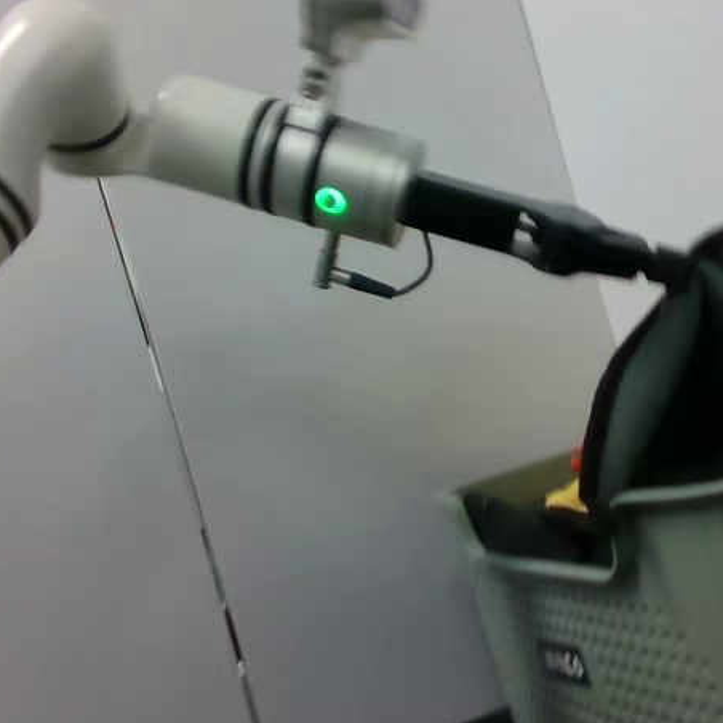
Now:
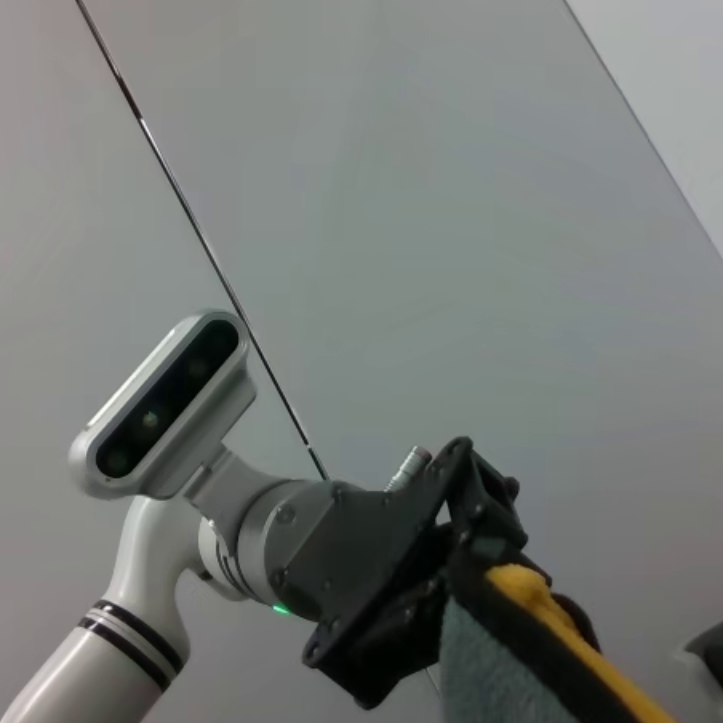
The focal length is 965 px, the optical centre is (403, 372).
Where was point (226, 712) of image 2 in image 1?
out of view
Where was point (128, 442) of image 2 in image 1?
moved
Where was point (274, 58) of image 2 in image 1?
out of view
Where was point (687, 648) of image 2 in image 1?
[453, 491]
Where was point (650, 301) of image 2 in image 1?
[489, 182]
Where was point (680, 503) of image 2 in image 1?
[471, 376]
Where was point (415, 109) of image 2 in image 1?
out of view
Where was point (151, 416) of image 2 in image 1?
moved
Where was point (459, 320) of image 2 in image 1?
hidden
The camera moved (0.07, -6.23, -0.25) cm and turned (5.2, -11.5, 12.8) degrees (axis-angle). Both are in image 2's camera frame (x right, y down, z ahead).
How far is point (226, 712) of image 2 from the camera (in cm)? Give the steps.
In image 1: out of view, so can't triangulate
Estimated depth ≈ 73.2 cm
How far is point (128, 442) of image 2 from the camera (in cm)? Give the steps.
In image 1: it moved, so can't triangulate
Estimated depth ≈ 33.3 cm
